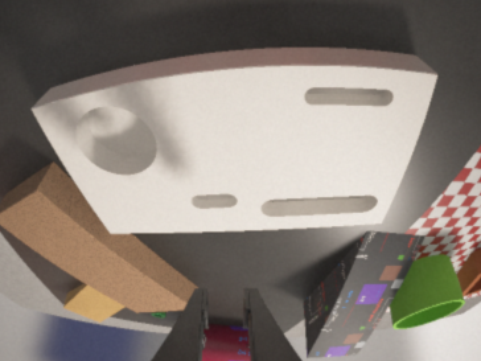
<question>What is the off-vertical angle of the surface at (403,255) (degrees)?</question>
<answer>66</answer>
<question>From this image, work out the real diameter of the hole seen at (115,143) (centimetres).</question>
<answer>4.2</answer>
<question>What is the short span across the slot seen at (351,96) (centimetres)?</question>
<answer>0.8</answer>
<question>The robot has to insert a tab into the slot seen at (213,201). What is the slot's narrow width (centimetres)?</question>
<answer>1.2</answer>
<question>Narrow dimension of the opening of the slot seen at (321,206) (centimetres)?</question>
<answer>1.6</answer>
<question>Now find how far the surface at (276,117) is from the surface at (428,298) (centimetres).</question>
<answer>24.0</answer>
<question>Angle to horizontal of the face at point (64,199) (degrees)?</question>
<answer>90</answer>
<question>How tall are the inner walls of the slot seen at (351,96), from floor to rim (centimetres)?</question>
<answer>1.0</answer>
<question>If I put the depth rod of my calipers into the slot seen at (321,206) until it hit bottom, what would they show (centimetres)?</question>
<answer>1.1</answer>
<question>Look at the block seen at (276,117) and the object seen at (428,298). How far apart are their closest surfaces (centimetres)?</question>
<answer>13.1</answer>
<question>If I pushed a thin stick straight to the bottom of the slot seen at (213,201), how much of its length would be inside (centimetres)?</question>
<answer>0.7</answer>
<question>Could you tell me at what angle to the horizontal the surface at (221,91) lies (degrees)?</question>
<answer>0</answer>
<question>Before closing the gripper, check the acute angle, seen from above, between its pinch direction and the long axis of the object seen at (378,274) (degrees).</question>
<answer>83</answer>
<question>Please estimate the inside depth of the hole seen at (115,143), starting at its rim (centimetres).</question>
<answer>1.5</answer>
